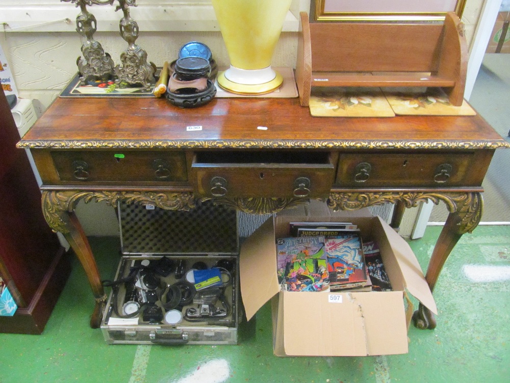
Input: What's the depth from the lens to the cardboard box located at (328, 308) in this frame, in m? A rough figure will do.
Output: 1.6 metres.
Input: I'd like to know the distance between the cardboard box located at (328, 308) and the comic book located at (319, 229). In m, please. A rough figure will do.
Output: 0.3 metres.
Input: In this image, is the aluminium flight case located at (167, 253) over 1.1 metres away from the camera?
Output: Yes.
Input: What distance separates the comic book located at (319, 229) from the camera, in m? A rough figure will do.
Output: 1.8 metres.
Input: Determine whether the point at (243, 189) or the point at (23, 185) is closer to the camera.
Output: The point at (243, 189).
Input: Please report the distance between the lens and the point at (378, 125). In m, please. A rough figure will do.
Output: 1.4 metres.
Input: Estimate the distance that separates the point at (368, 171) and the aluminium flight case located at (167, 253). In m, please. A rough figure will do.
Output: 0.9 metres.
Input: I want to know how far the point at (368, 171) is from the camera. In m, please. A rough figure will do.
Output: 1.4 metres.
